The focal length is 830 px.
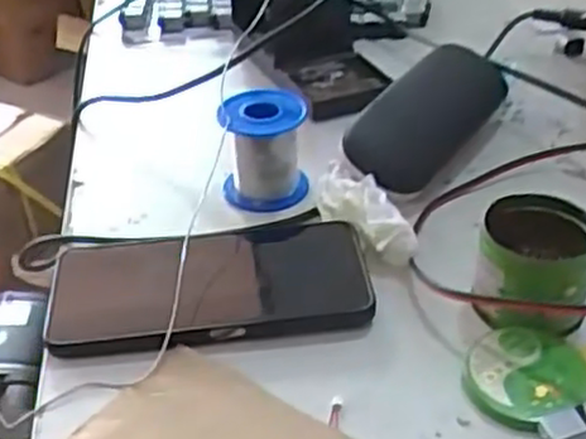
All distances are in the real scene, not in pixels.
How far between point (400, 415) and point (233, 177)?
194 millimetres

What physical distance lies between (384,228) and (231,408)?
13.0 cm

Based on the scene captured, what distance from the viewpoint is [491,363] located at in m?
0.386

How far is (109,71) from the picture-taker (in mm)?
738

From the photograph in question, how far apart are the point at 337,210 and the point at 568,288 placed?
0.138 m

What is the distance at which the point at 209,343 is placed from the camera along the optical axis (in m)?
0.412

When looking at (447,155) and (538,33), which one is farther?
(538,33)

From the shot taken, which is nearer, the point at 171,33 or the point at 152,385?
the point at 152,385

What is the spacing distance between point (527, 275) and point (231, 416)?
15.2 centimetres

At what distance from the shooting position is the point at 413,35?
681 mm

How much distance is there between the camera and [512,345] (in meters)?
0.392

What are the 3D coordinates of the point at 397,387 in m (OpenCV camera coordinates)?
(0.048, 0.078, 0.388)

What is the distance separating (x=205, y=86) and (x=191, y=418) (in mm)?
238

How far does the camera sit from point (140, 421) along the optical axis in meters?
0.375

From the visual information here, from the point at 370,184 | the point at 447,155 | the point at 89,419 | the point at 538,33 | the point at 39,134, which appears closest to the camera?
the point at 89,419

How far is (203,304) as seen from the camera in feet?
1.465

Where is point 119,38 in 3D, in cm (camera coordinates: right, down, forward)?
(-15.2, -15.9, 72.9)

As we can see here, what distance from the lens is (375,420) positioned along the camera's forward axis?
0.372 m

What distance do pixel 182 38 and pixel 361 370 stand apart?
0.418 metres

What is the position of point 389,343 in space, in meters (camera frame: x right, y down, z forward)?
(0.048, 0.062, 0.413)

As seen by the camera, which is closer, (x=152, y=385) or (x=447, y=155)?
(x=152, y=385)

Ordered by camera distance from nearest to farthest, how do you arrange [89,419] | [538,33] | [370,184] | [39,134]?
[89,419] → [370,184] → [538,33] → [39,134]

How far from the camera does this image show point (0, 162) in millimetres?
1391
